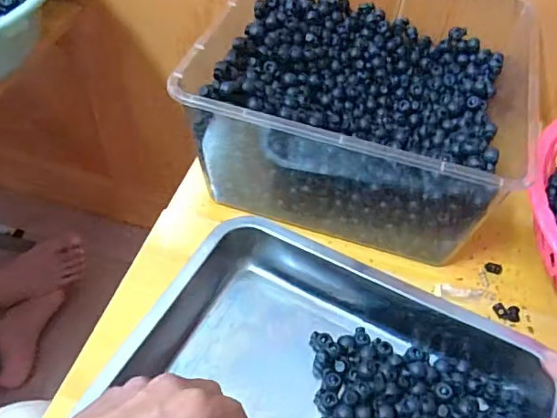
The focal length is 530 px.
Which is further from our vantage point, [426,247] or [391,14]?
[391,14]

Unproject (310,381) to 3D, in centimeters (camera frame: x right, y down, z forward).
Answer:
(2.6, 14.3, 42.6)

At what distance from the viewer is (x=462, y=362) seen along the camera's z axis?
42.6 centimetres

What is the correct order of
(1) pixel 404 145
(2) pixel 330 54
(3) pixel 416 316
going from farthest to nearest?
(2) pixel 330 54, (1) pixel 404 145, (3) pixel 416 316

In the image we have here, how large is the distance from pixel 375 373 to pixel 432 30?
1.345ft

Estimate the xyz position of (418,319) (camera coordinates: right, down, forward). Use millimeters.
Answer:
(127, 100, 465)

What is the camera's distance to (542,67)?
2.056 ft

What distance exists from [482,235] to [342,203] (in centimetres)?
16.2

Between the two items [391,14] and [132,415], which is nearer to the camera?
[132,415]

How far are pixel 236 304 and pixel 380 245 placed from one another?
0.518 feet

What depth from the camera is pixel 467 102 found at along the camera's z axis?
1.863 ft

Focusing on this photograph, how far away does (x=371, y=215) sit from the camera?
48.4 cm

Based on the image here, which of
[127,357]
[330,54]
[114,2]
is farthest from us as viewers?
[114,2]

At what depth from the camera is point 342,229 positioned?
0.515m

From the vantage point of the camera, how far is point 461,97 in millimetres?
572

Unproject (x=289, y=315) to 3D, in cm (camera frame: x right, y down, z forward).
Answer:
(1.1, 9.5, 46.1)

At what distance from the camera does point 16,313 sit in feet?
2.947

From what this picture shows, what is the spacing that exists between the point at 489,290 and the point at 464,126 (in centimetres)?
17.3

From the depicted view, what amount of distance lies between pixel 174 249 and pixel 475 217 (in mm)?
275

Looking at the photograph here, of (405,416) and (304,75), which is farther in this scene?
(304,75)

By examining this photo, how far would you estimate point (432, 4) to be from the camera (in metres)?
0.607

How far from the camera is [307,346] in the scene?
445mm

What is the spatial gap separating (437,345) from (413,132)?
22.3 cm
